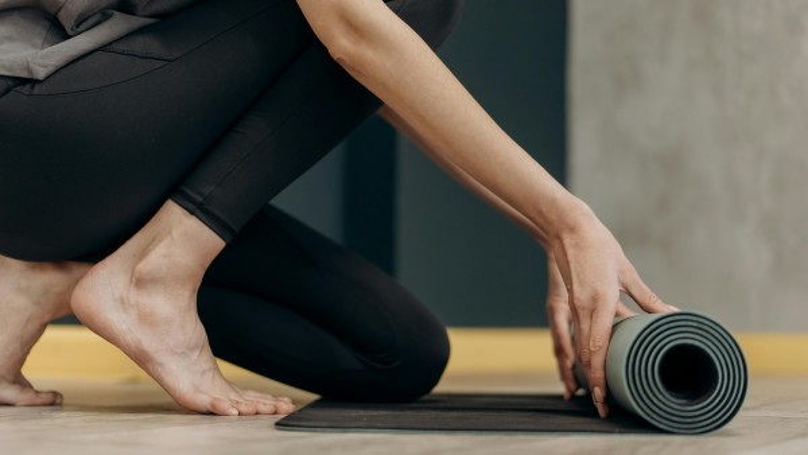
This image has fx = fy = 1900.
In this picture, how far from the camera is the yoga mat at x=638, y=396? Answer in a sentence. Seen from the camera, the yoga mat at x=638, y=396 lies at a depth of 1.69 m.
